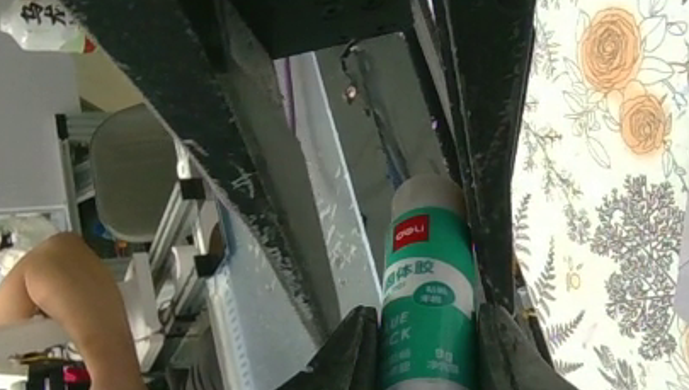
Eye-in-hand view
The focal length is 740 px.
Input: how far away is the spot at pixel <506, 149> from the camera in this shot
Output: Roughly 14.4 cm.
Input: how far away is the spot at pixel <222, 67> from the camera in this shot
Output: Roughly 14.1 cm.
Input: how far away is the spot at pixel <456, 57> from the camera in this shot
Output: Roughly 13.3 cm.
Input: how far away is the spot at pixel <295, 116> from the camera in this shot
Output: Roughly 67.9 cm.
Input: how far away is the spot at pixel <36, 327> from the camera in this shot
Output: Roughly 111.7 cm.
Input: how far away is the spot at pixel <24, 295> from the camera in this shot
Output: Roughly 114.2 cm.
